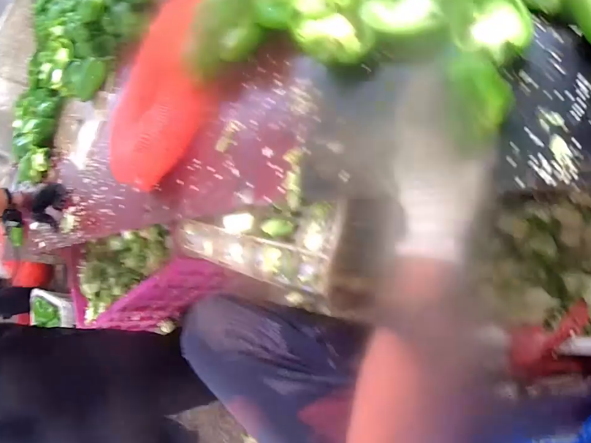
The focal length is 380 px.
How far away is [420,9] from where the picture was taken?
1.174 ft

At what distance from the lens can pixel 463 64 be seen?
28.6 centimetres

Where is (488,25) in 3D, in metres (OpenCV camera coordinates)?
(0.181, -0.205, 0.311)

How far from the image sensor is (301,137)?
455 millimetres

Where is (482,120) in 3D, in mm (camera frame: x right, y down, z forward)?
(157, -90, 289)

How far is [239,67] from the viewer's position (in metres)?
0.521

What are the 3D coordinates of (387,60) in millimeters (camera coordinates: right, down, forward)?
(101, -196, 419)

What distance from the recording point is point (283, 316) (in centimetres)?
43.0

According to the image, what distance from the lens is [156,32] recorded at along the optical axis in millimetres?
543

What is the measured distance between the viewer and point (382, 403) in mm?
272

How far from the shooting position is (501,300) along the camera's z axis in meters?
0.441

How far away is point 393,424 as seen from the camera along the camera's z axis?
256 millimetres
